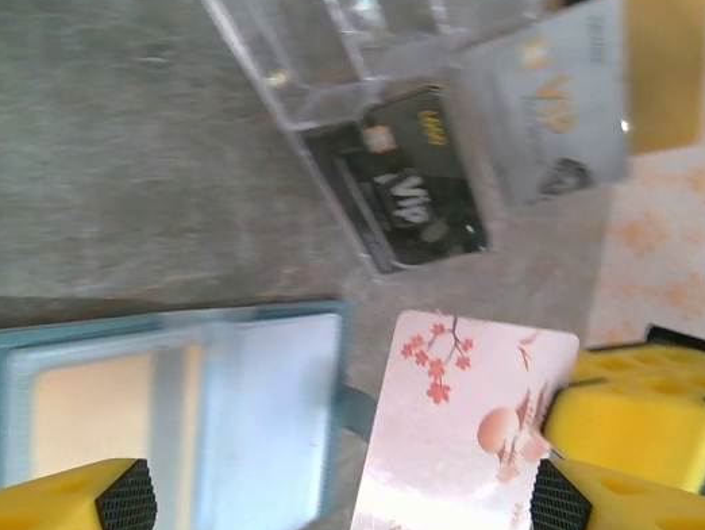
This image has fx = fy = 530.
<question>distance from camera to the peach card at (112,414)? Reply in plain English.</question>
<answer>The picture puts the peach card at (112,414) at a depth of 145 millimeters.</answer>
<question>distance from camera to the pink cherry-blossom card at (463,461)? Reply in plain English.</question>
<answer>The picture puts the pink cherry-blossom card at (463,461) at a depth of 136 millimeters.</answer>
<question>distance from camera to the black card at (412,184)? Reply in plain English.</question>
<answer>The picture puts the black card at (412,184) at a depth of 220 millimeters.</answer>
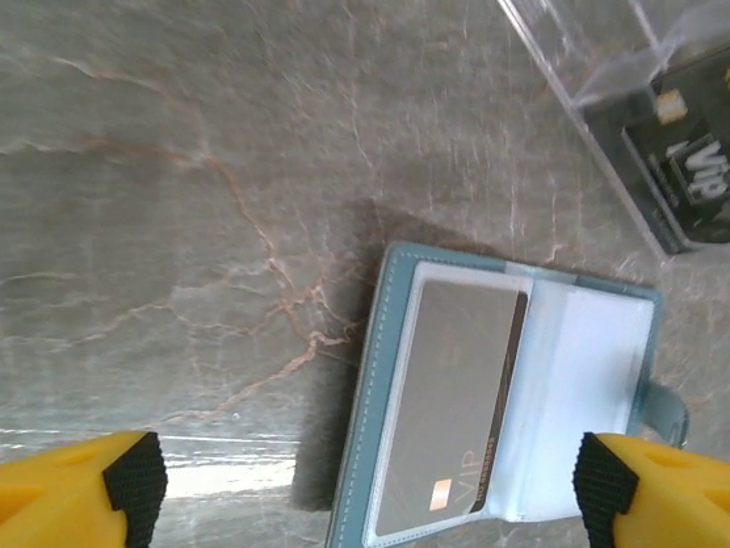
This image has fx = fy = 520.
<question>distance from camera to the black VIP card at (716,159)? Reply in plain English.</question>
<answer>The picture puts the black VIP card at (716,159) at a depth of 190 millimeters.</answer>
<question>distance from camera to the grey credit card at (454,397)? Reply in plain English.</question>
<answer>The picture puts the grey credit card at (454,397) at a depth of 180 millimeters.</answer>
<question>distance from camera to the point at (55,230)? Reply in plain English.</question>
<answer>The picture puts the point at (55,230) at a depth of 130 millimeters.</answer>
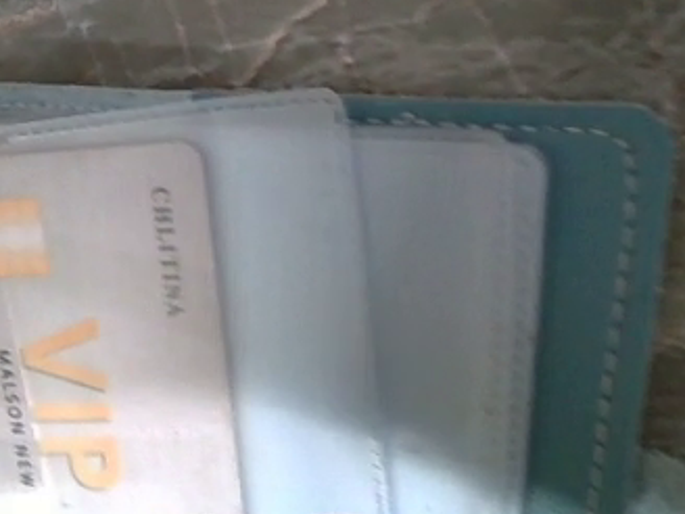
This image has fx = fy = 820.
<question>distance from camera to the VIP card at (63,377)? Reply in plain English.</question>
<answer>The picture puts the VIP card at (63,377) at a depth of 116 millimeters.</answer>
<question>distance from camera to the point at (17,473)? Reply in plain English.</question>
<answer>The picture puts the point at (17,473) at a depth of 124 millimeters.</answer>
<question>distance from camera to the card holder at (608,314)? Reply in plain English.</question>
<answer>The picture puts the card holder at (608,314) at a depth of 97 millimeters.</answer>
